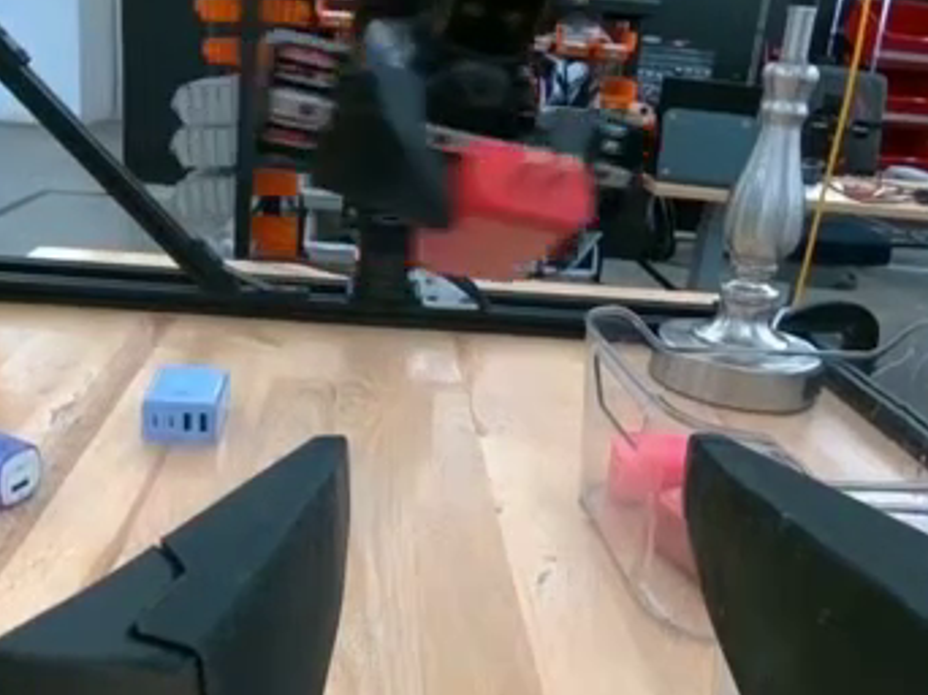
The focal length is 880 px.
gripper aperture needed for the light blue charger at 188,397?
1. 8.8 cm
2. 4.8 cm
2
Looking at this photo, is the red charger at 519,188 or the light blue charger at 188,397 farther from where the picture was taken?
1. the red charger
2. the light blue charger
2
